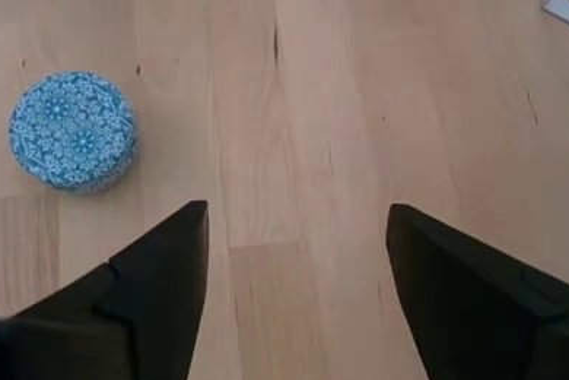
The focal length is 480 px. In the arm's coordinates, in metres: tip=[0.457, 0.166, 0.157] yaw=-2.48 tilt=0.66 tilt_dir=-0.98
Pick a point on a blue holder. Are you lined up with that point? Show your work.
Blue holder: at (75, 127)
Where the gripper would land if it went straight down: (261, 263)
Error right in the picture ~ -0.098 m
Error up in the picture ~ 0.063 m
Picture right, in the arm's axes = (cos(yaw), sin(yaw)) = (cos(-2.48), sin(-2.48)) = (-0.789, -0.614)
Picture up, in the arm's axes = (-sin(yaw), cos(yaw)) = (0.614, -0.789)
Move = error right * picture right + error up * picture up = -0.098 * (-0.789, -0.614) + 0.063 * (0.614, -0.789) = (0.116, 0.010) m
Goal = tip + move = (0.457, 0.166) + (0.116, 0.010) = (0.573, 0.176) m
Length of the move = sqrt(0.116**2 + 0.010**2) = 0.116 m
Lined up (within 0.02 m)? 0.116 >= 0.02, so no
